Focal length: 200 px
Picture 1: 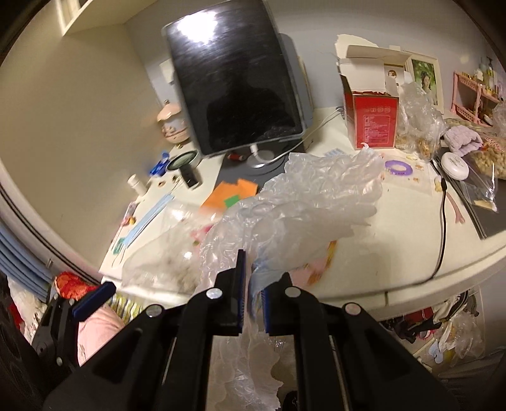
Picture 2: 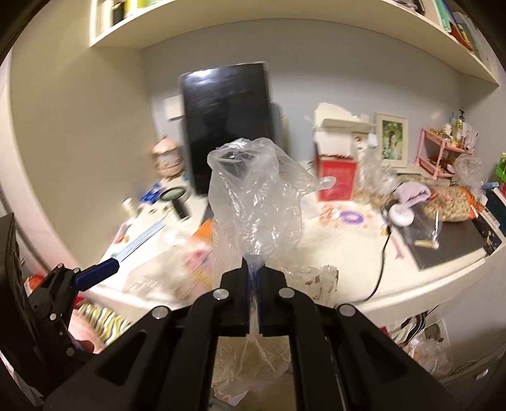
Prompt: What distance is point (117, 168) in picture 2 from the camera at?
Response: 19.7 inches

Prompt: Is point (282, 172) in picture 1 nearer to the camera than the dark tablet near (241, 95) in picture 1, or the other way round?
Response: The dark tablet near (241, 95) in picture 1

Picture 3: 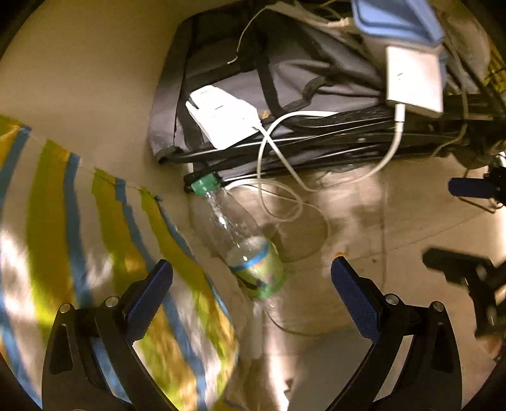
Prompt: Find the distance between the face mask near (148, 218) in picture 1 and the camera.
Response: 16.4 inches

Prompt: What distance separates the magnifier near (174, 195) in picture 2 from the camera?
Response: 23.6 inches

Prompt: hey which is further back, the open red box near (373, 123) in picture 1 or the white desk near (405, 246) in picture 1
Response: The open red box

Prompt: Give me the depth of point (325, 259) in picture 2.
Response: 14.4 inches

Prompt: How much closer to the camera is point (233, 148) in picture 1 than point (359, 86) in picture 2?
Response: 7.2 inches

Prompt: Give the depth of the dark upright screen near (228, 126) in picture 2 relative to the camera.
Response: 16.7 inches

